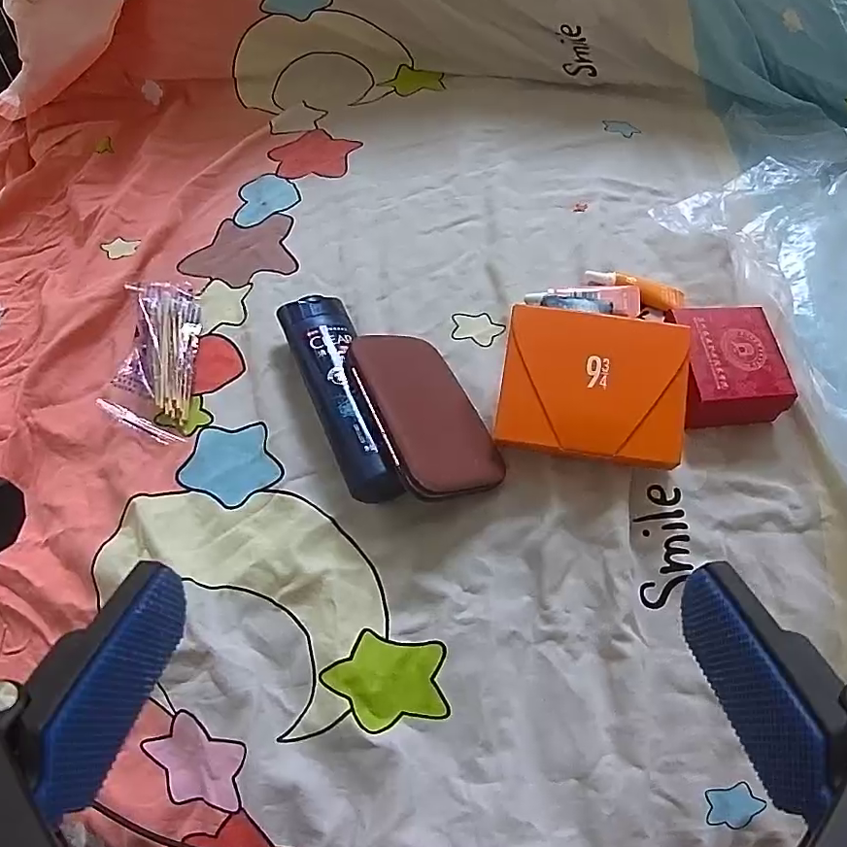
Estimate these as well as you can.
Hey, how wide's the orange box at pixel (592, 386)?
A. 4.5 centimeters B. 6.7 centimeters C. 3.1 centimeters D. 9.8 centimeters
D. 9.8 centimeters
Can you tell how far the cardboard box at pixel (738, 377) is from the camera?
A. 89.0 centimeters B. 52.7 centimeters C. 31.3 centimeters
C. 31.3 centimeters
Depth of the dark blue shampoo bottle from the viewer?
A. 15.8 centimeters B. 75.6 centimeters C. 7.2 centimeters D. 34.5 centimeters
D. 34.5 centimeters
